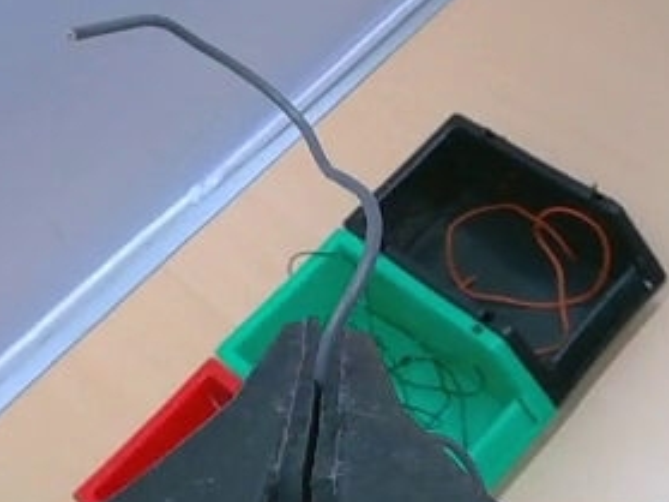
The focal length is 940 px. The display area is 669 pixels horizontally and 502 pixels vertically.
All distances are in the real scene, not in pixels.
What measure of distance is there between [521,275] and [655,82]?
0.208 metres

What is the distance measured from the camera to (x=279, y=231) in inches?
29.27

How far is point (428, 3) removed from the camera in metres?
0.858

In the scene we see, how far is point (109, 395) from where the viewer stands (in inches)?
27.44

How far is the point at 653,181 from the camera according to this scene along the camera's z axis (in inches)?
27.37

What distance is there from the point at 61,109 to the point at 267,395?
58.6 centimetres

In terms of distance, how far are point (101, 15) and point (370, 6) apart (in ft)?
0.917

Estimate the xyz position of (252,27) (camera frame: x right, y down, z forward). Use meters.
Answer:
(-0.064, -0.177, 0.744)

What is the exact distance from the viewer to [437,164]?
67.3 centimetres

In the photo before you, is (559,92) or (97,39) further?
(559,92)

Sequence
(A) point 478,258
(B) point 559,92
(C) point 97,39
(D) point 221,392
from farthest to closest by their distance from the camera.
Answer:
1. (B) point 559,92
2. (A) point 478,258
3. (C) point 97,39
4. (D) point 221,392

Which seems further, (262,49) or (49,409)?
(262,49)

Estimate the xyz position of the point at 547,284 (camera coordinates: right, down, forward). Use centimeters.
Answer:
(15.2, 2.4, 66.6)

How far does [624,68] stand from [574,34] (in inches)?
2.24

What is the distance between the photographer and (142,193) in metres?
0.758

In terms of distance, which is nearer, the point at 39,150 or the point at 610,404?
the point at 610,404

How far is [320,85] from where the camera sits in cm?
82.6

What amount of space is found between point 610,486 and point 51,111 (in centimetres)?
44.6

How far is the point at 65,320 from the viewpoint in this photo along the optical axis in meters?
0.751

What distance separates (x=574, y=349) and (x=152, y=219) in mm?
366

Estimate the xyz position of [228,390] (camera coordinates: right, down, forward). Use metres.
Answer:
(-0.066, 0.087, 0.593)

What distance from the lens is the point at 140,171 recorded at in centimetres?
74.2

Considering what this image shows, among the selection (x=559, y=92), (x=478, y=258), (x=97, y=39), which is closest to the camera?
(x=97, y=39)
